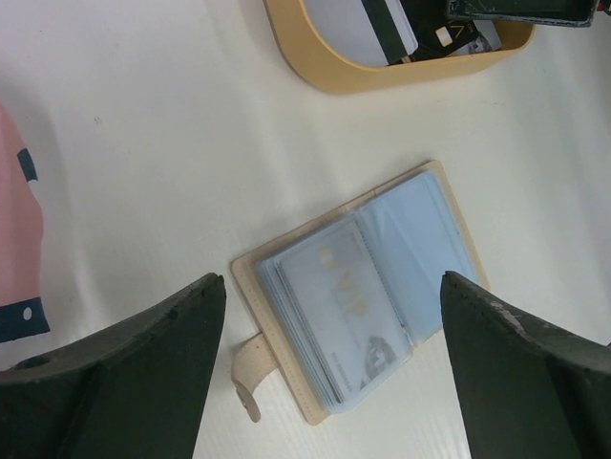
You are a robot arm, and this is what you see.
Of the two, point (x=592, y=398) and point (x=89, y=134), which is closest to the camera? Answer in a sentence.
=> Point (x=592, y=398) is nearer.
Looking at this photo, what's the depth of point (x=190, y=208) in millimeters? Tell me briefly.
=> Maybe 216 mm.
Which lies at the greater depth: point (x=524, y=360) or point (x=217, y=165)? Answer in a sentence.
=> Point (x=217, y=165) is deeper.
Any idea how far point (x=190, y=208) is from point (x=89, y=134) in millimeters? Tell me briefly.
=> Close to 57 mm.
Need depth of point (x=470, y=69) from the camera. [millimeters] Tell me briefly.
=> Roughly 281 mm from the viewpoint.
